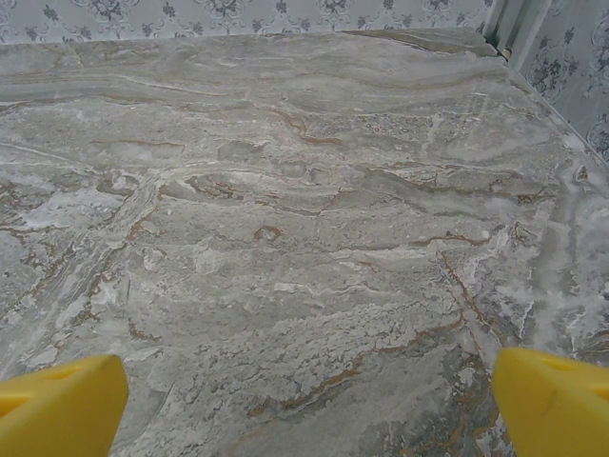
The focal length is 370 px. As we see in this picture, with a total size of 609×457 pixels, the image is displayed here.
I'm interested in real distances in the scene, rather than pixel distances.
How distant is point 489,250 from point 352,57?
233 mm

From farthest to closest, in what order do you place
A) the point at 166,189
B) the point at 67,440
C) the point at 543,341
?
1. the point at 166,189
2. the point at 543,341
3. the point at 67,440

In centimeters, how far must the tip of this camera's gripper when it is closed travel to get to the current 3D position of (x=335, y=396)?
7.2

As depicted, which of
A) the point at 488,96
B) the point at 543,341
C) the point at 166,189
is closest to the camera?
the point at 543,341

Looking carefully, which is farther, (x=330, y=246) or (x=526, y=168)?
(x=526, y=168)

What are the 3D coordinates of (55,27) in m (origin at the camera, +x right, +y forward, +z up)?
(-0.256, 0.377, 0.207)

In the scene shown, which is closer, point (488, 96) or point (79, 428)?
point (79, 428)

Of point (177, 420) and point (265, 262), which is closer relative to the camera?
point (177, 420)

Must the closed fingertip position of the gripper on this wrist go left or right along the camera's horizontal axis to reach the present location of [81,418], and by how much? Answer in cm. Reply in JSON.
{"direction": "left", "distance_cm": 4.8}

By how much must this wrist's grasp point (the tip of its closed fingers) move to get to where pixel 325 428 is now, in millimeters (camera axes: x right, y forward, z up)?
(7, 54, -44)

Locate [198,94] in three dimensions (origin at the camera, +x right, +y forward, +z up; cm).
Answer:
(-8.8, 30.4, 11.0)

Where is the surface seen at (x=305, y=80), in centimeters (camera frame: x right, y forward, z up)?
(0.0, 32.1, 12.9)

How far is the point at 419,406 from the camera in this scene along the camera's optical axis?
15.3 centimetres

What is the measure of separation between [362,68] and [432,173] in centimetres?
14.6

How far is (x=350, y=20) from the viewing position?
407 mm

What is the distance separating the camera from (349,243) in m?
0.21

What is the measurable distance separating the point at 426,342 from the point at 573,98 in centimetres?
33.5

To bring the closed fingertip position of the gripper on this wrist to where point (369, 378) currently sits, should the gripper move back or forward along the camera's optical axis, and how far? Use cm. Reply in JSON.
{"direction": "forward", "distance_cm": 6.6}

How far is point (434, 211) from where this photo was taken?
0.22m

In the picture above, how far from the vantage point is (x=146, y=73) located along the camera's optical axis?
32.4cm

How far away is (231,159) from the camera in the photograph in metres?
0.25

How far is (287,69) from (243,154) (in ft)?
0.41

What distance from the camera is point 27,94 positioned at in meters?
0.30

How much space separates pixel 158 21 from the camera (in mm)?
386

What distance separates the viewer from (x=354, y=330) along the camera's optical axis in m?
0.17

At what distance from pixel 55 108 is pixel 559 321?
36.5 cm

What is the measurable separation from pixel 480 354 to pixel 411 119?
184 millimetres
